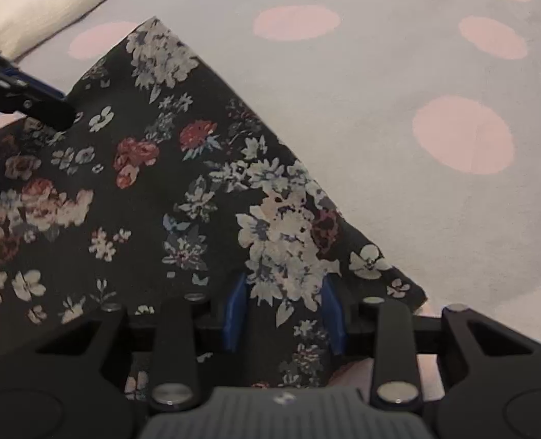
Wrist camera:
Determine whether pixel <341, 182> is located at a distance greater than 140 mm from the camera. Yes or no? -> yes
Determine whether pixel <264, 379> is located at a distance greater than 300 mm from the camera. Yes or no? -> no
Determine whether pixel <432, 86> is located at a distance greater than 360 mm from the camera. Yes or no? -> no
Determine whether pixel <108, 276> is located at a distance greater than 380 mm from the camera. Yes or no? -> no
Determine whether pixel <491, 21> is located at a distance greater than 170 mm from the camera. Yes or no? -> yes
